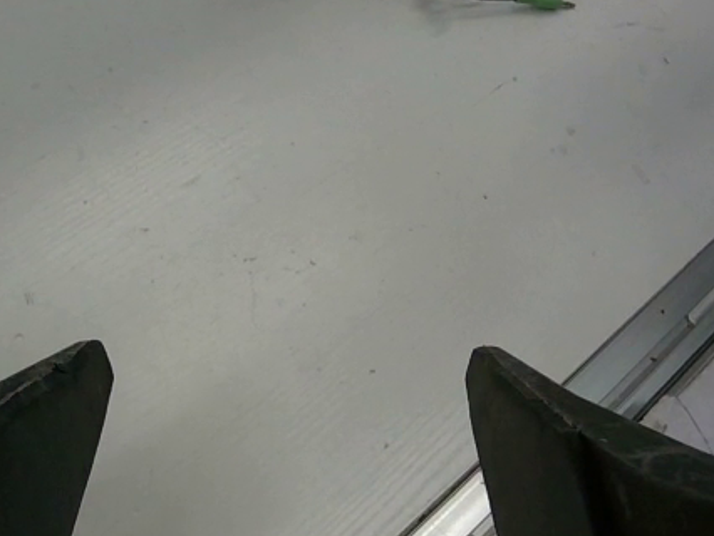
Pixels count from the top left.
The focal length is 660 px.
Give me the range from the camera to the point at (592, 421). 3.9 inches
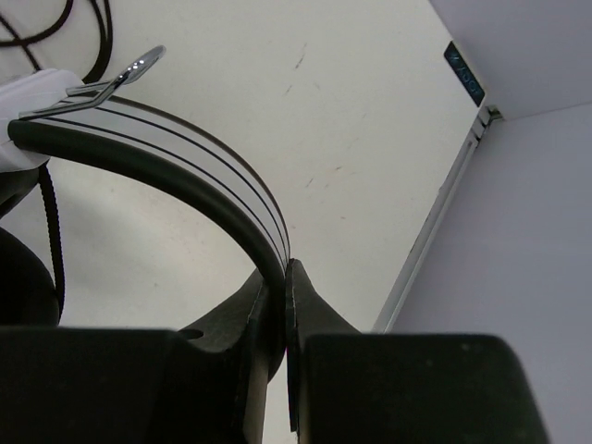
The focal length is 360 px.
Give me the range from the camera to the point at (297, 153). 16.0 inches
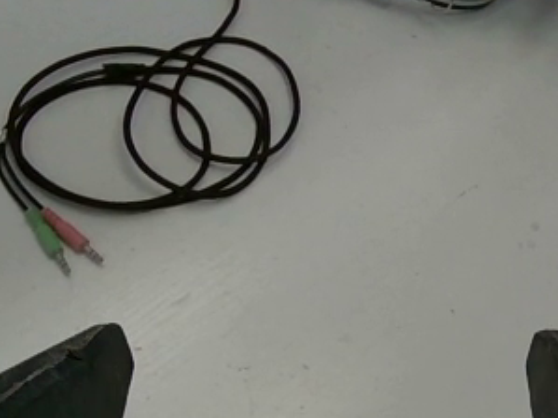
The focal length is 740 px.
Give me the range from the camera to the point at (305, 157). 19.2 inches
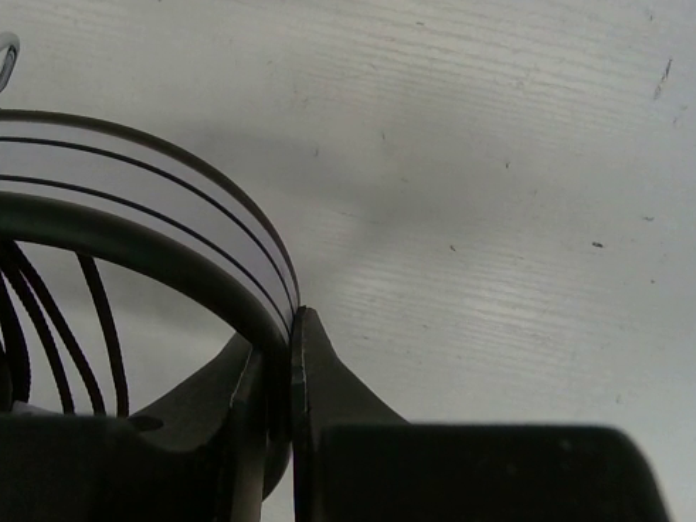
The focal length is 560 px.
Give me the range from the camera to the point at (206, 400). 3.3 inches
